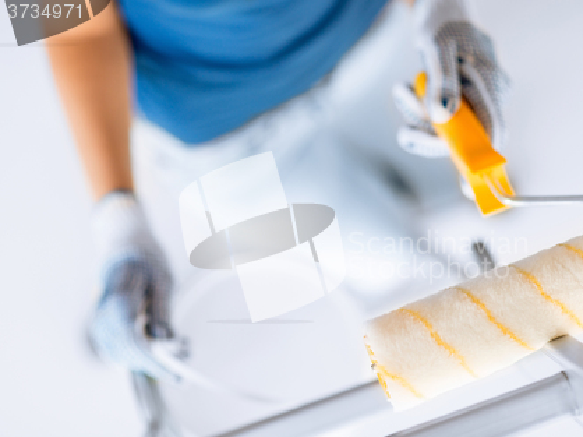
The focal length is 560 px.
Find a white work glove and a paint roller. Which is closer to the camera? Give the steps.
White work glove: at (130, 286), depth ≈ 57.3 cm
Paint roller: at (523, 289), depth ≈ 35.9 cm
Comparison: 35.9 < 57.3
Closer: paint roller
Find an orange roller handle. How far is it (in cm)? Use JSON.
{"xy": [472, 152], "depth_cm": 47.9}
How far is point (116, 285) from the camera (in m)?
0.574
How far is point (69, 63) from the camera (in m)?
0.605
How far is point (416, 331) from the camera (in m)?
0.352
